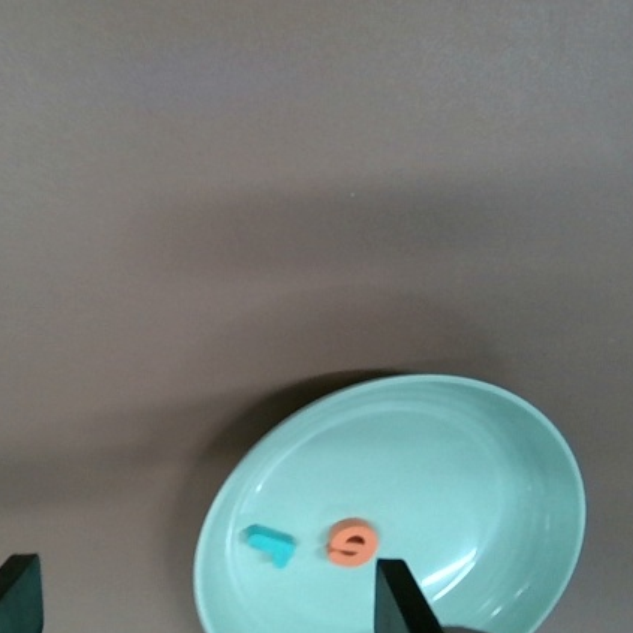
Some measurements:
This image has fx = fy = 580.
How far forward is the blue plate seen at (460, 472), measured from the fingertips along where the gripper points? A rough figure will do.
~13 cm

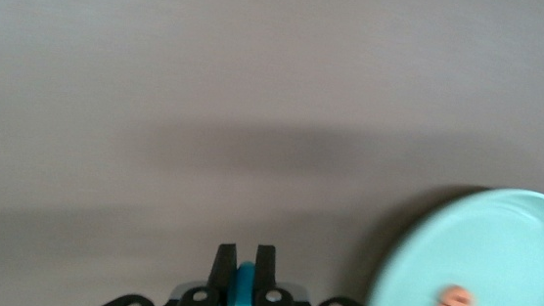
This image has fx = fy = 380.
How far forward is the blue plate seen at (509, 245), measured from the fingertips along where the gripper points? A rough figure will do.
~13 cm

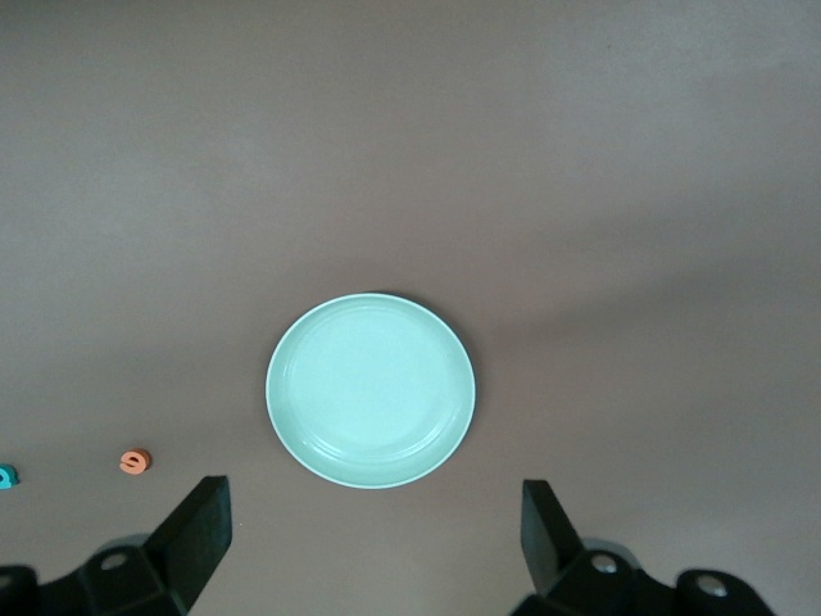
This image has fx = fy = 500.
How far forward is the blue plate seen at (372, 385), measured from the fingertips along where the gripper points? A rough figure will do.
~32 cm

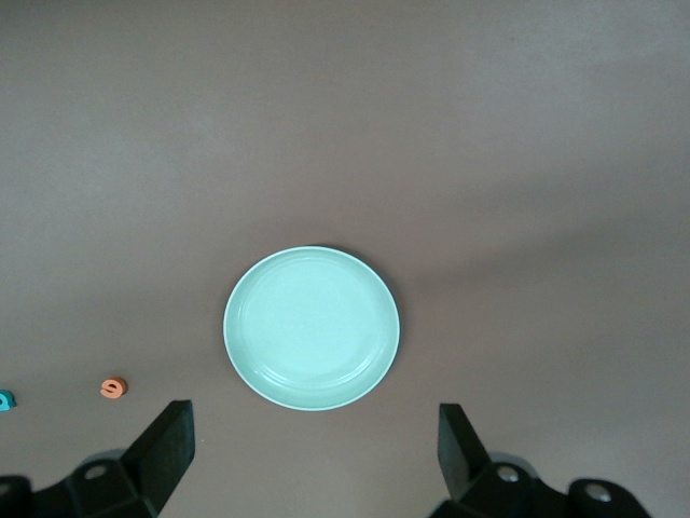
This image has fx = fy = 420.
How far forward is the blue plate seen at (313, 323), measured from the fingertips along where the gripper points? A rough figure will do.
~32 cm

